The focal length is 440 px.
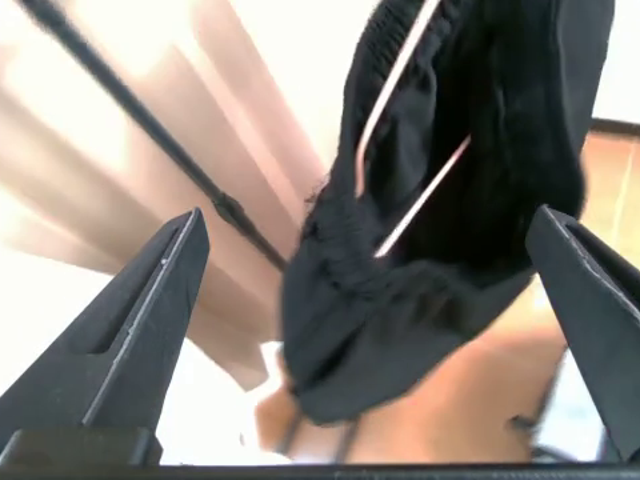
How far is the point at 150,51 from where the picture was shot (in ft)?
2.562

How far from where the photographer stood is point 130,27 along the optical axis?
742 millimetres

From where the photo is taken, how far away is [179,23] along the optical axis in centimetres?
81.5

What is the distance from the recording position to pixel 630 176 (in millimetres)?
1309

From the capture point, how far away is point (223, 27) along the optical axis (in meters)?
0.901

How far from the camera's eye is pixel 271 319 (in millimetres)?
1314

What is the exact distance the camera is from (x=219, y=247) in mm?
1029

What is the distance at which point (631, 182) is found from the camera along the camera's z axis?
129.8 centimetres

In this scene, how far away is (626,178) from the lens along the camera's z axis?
1.312 m
